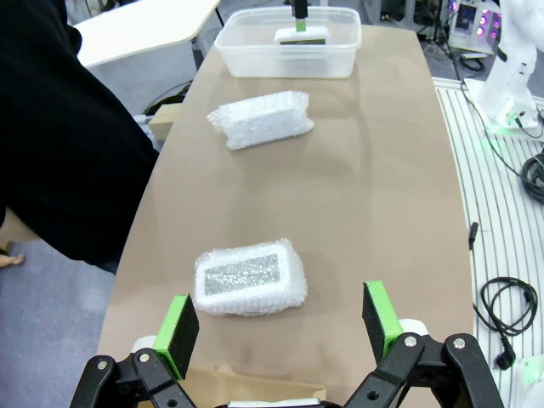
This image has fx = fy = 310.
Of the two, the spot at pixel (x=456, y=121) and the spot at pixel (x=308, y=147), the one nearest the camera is the spot at pixel (x=308, y=147).
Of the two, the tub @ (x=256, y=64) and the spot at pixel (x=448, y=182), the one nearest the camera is the spot at pixel (x=448, y=182).
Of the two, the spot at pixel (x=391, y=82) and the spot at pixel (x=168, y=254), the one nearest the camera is the spot at pixel (x=168, y=254).
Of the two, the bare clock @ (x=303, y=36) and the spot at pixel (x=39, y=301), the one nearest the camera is the bare clock @ (x=303, y=36).
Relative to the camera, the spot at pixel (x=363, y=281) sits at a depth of 17 inches.
